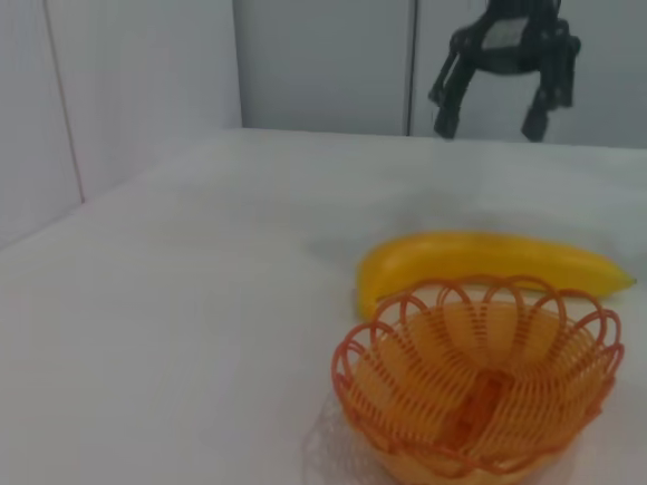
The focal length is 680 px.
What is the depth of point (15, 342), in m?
0.46
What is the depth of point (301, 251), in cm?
56.5
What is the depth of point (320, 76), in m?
0.91
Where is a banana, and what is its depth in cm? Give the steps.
Position in the image: (485, 262)
Opposite edges: (355, 280), (602, 257)
Span in the image = sqrt((602 - 355)^2 + (280 - 257)^2) = 248 px
Physical span ≈ 17.1 cm
Depth = focal length * physical span / span in the image = 680 * 17.1 / 248 = 46.9 cm
